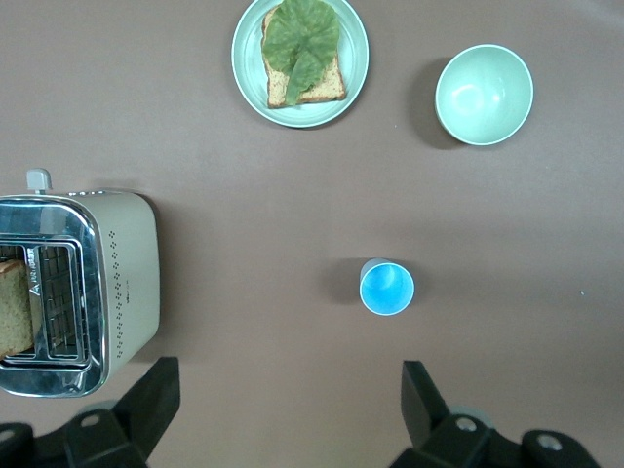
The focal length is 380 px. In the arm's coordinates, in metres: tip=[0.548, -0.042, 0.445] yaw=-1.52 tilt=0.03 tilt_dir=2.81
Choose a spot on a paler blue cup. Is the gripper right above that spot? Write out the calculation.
Paler blue cup: at (386, 285)
Going straight down, the gripper lands at: (312, 244)
Gap right in the picture ~ 0.116 m
Gap up in the picture ~ -0.064 m
Picture right, in the arm's axes = (cos(yaw), sin(yaw)) = (cos(-1.52), sin(-1.52)) = (0.051, -0.999)
Picture up, in the arm's axes = (-sin(yaw), cos(yaw)) = (0.999, 0.051)
Move = gap right * picture right + gap up * picture up = 0.116 * (0.051, -0.999) + (-0.064) * (0.999, 0.051) = (-0.058, -0.119) m
Target = tip + move = (0.548, -0.042) + (-0.058, -0.119) = (0.490, -0.161) m
Length of the move = sqrt((-0.058)**2 + (-0.119)**2) = 0.132 m
Lined up (within 0.02 m)? 0.132 >= 0.02, so no
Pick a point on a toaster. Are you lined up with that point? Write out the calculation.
Toaster: at (88, 246)
Going straight down, the gripper lands at: (312, 244)
Gap right in the picture ~ -0.255 m
Gap up in the picture ~ 0.026 m
Picture right, in the arm's axes = (cos(yaw), sin(yaw)) = (cos(-1.52), sin(-1.52)) = (0.051, -0.999)
Picture up, in the arm's axes = (-sin(yaw), cos(yaw)) = (0.999, 0.051)
Move = gap right * picture right + gap up * picture up = -0.255 * (0.051, -0.999) + 0.026 * (0.999, 0.051) = (0.013, 0.256) m
Target = tip + move = (0.548, -0.042) + (0.013, 0.256) = (0.561, 0.214) m
Length of the move = sqrt(0.013**2 + 0.256**2) = 0.256 m
Lined up (within 0.02 m)? 0.256 >= 0.02, so no
